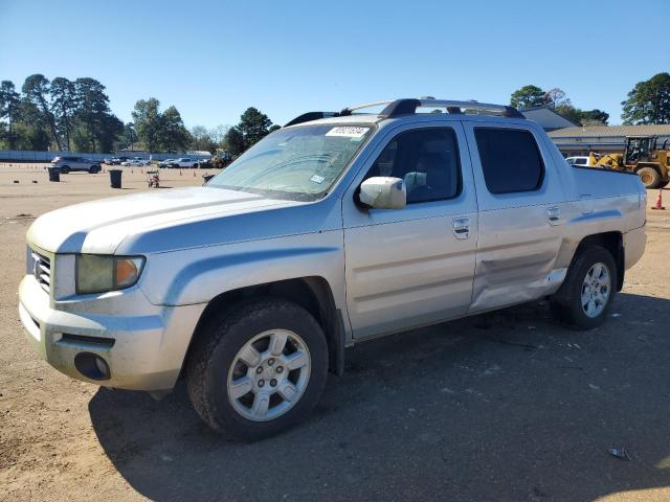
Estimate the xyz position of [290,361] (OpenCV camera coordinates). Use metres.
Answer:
(-0.26, 0.65, 3.12)

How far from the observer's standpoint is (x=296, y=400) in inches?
124

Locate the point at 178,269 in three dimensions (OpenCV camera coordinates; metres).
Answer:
(-0.79, 0.09, 2.67)

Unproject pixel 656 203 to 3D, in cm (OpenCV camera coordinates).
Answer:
(1105, -164, 1817)

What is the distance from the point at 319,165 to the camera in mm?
3582

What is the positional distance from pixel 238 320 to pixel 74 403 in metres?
1.51

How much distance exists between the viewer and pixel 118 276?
2641 mm

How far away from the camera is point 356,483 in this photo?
2.67 metres

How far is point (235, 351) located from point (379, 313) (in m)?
1.05

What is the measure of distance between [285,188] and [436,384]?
70.0 inches

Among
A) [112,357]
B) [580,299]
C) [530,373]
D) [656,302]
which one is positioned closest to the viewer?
[112,357]

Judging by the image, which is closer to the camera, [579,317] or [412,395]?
[412,395]

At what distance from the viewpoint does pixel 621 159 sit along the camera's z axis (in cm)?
2950

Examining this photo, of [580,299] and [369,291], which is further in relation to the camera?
[580,299]

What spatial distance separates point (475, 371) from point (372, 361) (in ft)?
2.67

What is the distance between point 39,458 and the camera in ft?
9.48

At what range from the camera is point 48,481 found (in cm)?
270

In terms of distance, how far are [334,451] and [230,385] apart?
2.26 feet

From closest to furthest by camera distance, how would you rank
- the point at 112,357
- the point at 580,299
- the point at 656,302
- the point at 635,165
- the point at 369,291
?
the point at 112,357, the point at 369,291, the point at 580,299, the point at 656,302, the point at 635,165

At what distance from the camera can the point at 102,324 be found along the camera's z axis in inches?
103

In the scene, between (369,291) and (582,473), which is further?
(369,291)

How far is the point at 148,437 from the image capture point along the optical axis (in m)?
3.11

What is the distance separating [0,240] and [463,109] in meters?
8.95
